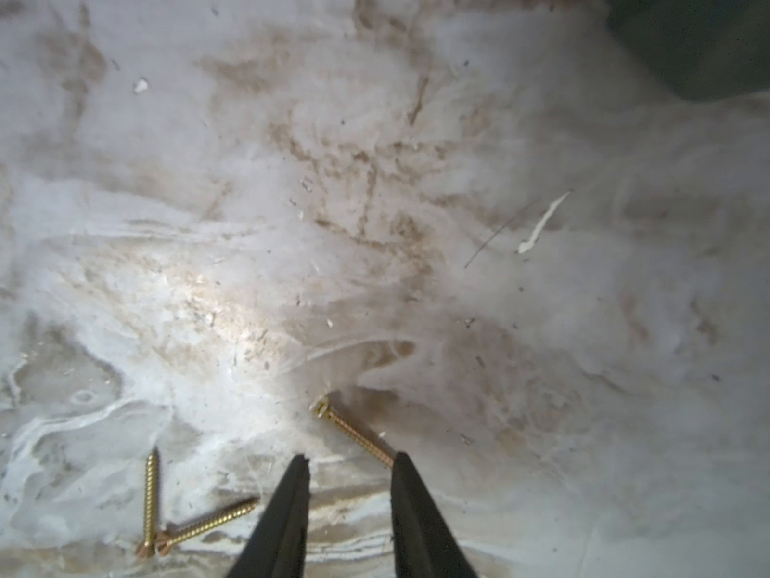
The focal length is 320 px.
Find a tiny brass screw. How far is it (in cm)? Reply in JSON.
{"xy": [166, 540], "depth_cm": 11.8}
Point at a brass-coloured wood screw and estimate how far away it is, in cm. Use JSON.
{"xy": [150, 508], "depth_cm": 11.4}
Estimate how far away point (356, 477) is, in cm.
11.2
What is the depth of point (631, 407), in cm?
10.3
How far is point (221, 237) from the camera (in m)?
0.092
